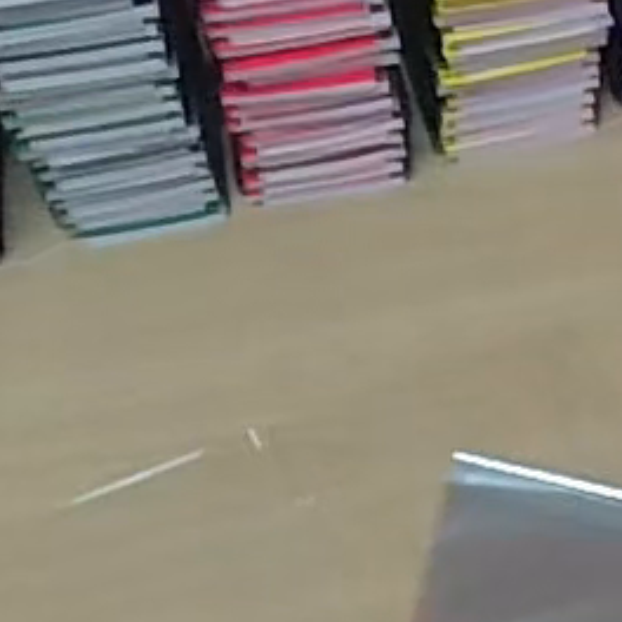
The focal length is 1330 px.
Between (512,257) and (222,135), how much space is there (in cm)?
17.8

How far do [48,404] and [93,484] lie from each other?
6.1 cm

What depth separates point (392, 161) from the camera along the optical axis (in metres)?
0.769

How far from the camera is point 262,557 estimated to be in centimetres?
64.6

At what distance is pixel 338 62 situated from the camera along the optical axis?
69.5 centimetres

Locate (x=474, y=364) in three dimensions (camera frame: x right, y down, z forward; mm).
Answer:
(86, 28, 696)

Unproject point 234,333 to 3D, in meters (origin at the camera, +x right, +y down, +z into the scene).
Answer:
(-0.041, 0.012, 0.730)

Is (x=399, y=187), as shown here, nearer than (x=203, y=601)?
No

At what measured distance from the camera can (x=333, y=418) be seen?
0.689 meters

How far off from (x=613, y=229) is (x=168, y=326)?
25.3cm

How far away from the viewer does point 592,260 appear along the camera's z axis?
2.356 ft

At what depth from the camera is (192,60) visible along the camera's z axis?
2.315 ft

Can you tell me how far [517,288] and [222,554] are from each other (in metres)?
0.211

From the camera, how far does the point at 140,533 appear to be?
2.182 ft

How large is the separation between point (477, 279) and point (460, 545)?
16.3 centimetres

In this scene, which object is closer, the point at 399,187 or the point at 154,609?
the point at 154,609

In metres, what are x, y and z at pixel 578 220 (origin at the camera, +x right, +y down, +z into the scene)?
(0.150, -0.051, 0.739)

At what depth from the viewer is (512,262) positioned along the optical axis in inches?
28.67

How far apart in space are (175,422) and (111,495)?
5.0 cm

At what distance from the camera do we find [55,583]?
64.8 cm

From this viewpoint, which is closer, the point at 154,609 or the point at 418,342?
the point at 154,609
